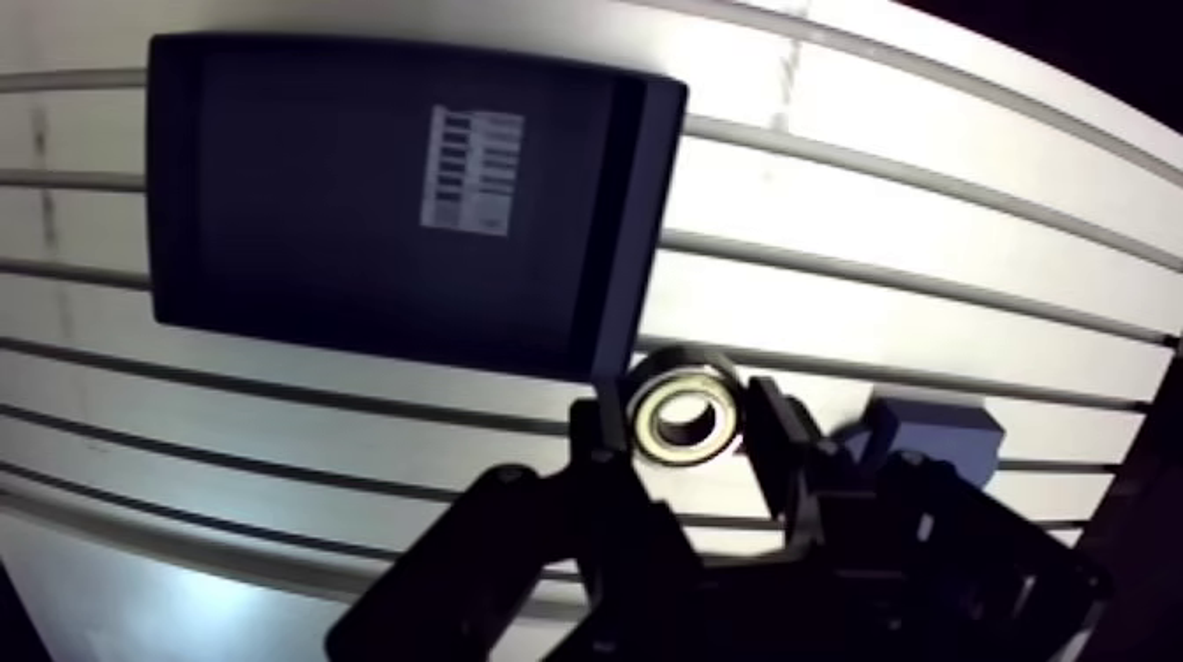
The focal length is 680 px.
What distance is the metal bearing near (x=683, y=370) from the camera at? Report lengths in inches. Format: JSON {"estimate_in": 7}
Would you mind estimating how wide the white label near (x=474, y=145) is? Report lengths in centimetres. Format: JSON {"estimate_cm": 4}
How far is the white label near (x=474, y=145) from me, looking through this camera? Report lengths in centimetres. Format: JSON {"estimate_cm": 26}
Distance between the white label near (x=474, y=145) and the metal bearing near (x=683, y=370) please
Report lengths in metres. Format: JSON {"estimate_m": 0.14}
